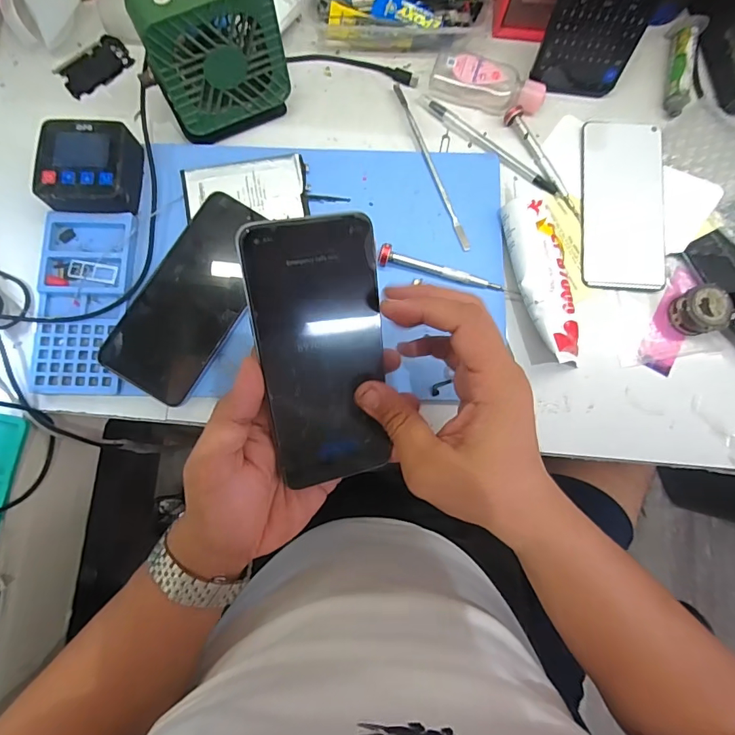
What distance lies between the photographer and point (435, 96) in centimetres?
41.1

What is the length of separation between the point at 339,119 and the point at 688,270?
33.8 centimetres

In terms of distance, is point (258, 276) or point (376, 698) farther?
point (376, 698)

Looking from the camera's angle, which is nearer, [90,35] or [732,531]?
[90,35]

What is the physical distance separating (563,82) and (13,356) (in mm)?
539

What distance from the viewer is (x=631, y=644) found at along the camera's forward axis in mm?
290

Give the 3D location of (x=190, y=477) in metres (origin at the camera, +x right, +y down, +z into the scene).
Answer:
(-0.096, 0.060, 0.244)

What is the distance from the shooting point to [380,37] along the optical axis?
413 mm

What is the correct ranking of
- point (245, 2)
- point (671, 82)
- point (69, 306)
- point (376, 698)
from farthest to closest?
point (671, 82) > point (69, 306) > point (245, 2) > point (376, 698)

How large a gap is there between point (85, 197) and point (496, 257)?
13.20 inches

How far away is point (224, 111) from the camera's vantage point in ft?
1.221

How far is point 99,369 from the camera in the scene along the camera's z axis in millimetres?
355

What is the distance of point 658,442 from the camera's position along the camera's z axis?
364 millimetres

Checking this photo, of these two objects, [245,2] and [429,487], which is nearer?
[429,487]

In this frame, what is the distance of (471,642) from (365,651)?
0.075 metres

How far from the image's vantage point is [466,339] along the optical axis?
234mm

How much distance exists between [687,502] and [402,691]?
1.053 meters

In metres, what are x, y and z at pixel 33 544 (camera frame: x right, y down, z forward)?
(-0.282, 0.149, 0.376)

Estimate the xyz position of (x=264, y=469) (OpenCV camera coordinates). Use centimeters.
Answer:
(-6.1, 6.1, 26.6)

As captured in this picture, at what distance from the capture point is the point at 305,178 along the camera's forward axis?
1.264 feet

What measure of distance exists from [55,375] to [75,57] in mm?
298

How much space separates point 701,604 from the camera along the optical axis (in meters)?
1.064

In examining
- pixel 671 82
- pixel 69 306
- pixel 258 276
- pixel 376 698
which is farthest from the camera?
pixel 671 82
